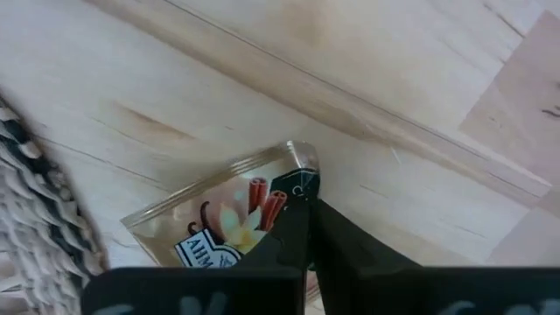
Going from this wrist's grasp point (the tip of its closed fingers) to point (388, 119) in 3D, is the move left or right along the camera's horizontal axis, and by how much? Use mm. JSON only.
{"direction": "right", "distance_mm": 27}

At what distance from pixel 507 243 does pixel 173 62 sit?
0.491 ft

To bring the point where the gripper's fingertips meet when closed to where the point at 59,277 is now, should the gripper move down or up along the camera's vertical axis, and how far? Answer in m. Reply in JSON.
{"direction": "down", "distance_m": 0.027}

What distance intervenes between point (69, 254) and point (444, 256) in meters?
0.150

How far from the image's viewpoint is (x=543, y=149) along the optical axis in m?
0.106

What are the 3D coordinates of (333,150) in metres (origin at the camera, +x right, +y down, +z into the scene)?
(0.019, -0.003, 0.101)

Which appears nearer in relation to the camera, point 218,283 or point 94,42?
point 218,283

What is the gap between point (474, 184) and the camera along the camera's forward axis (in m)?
0.109

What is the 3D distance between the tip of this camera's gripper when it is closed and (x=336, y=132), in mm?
31

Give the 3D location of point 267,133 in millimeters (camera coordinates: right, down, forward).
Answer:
(-5, -9, 98)

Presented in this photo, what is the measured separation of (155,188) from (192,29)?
5.6 centimetres

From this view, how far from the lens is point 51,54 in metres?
0.085

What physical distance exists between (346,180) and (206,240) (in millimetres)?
56

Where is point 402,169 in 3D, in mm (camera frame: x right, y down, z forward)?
(45, 4, 105)

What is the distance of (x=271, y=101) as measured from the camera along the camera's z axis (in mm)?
94

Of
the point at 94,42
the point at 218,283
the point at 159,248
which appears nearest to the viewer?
the point at 218,283

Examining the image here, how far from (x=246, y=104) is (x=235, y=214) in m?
0.040

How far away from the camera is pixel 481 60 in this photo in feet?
0.305

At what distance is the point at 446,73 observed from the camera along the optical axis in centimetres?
9.4

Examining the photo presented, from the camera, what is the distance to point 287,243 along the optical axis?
0.069 meters

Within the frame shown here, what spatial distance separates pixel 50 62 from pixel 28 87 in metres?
0.011

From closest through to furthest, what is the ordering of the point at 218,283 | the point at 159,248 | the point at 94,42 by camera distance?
1. the point at 218,283
2. the point at 94,42
3. the point at 159,248

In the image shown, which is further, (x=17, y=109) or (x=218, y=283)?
(x=17, y=109)

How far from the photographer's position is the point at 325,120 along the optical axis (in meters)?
0.097

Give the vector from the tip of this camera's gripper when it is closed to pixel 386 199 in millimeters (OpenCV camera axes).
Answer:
(30, -3, 0)

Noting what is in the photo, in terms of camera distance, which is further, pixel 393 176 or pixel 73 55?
pixel 393 176

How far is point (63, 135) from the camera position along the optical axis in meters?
0.094
